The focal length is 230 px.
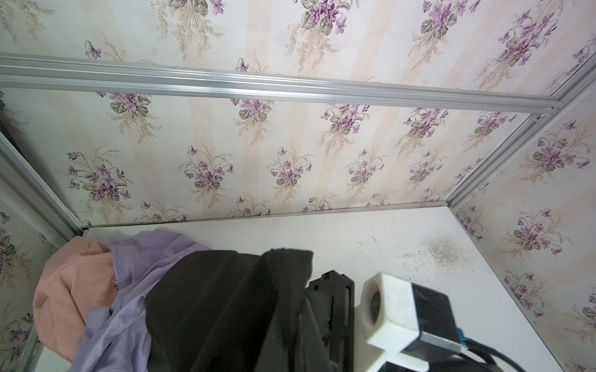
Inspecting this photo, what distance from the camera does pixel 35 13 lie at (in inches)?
12.25

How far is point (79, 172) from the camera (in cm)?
48.9

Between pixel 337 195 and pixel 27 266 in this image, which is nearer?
pixel 27 266

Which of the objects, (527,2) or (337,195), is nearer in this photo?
(527,2)

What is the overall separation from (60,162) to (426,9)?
0.77 m

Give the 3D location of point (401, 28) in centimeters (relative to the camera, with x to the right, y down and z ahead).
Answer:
(19.5, -27.9, 42.9)

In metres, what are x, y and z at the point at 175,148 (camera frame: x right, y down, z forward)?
(-0.274, -0.079, 0.507)

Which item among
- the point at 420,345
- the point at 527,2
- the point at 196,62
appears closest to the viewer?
the point at 420,345

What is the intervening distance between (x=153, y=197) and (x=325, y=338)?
0.56m

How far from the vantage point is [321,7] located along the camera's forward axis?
1.251ft

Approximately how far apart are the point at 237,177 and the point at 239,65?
262 millimetres

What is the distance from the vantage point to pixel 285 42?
408 millimetres

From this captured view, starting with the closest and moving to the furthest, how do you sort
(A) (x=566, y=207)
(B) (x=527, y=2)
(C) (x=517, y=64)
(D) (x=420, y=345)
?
(D) (x=420, y=345), (B) (x=527, y=2), (C) (x=517, y=64), (A) (x=566, y=207)

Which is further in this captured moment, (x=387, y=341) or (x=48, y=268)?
(x=48, y=268)

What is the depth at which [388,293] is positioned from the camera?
0.14 meters

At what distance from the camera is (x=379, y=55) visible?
0.46m

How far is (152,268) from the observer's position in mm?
467

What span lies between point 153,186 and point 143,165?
0.06 meters

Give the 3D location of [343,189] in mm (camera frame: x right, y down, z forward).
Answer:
(144, 10, 728)

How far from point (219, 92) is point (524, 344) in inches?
35.33

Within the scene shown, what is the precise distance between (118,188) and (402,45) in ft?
2.26

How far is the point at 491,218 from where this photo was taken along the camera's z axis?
2.598ft

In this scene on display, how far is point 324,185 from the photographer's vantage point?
69.7 cm
